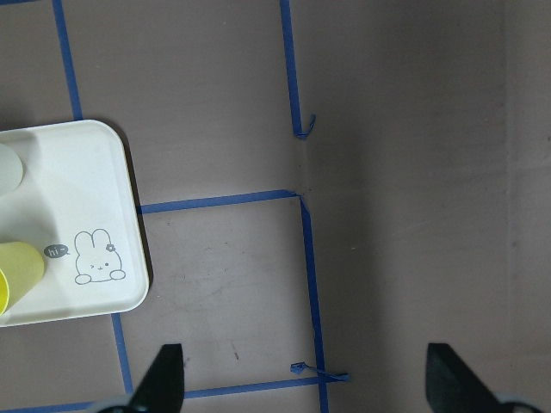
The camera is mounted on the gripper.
**Question:** Which direction and how far sideways to align the fingertips with the yellow cup at pixel (21, 262)?
A: 11 in to the right
B: 11 in to the left
**Answer:** B: 11 in to the left

**Question:** Estimate the camera's range to the yellow cup at pixel (21, 262).
A: 35 in
B: 17 in
**Answer:** B: 17 in

